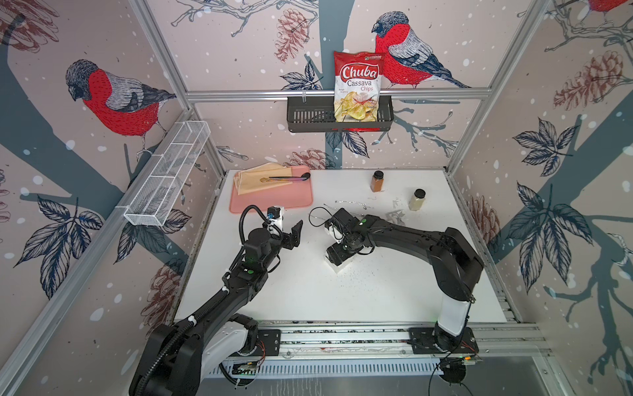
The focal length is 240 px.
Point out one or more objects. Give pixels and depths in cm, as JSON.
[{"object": "white mesh shelf", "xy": [167, 170], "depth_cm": 80.1}, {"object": "Chuba cassava chips bag", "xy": [358, 75], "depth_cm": 84.5}, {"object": "beige cloth", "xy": [247, 181], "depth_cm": 118.5}, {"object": "black wire basket", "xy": [306, 114], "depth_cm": 95.5}, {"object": "iridescent black spoon", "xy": [306, 176], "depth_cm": 118.9}, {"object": "orange spice jar", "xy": [377, 183], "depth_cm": 110.4}]
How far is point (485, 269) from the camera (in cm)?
91.2
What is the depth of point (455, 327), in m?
0.61
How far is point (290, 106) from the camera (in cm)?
93.5
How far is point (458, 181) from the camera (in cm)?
122.6
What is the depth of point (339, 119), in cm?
89.8
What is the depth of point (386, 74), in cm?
91.4
